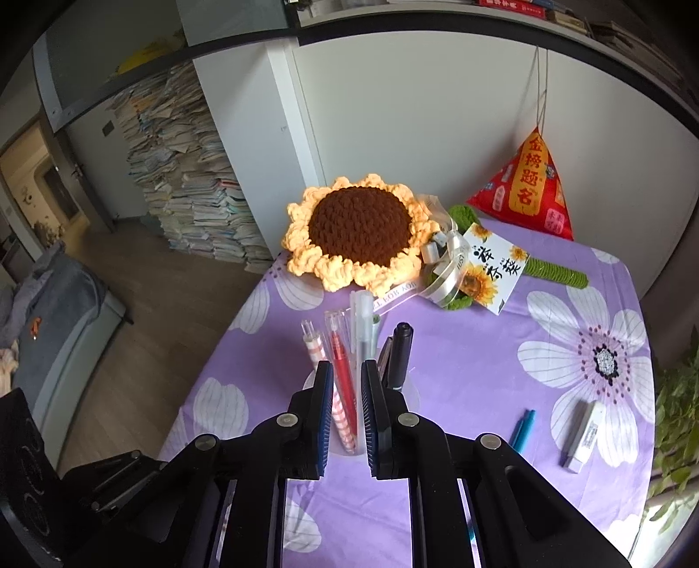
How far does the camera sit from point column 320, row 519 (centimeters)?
17.9 centimetres
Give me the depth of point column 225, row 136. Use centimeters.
56.7 centimetres
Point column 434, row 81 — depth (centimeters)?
37.2 centimetres
